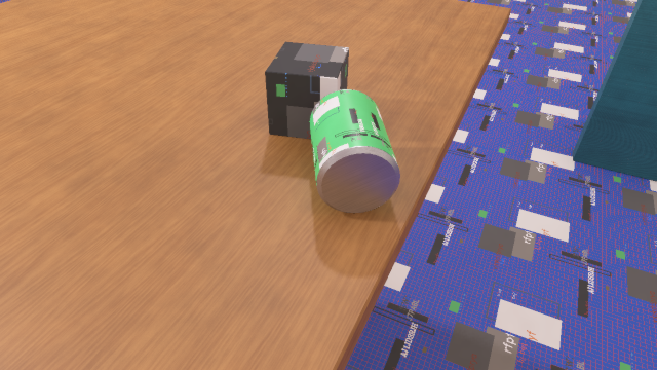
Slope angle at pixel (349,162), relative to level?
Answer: 90°
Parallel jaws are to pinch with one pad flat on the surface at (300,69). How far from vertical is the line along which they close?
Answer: 1°
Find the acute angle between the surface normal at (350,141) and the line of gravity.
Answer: 12°
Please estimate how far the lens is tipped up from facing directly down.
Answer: 51°
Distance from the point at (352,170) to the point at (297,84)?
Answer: 14 cm
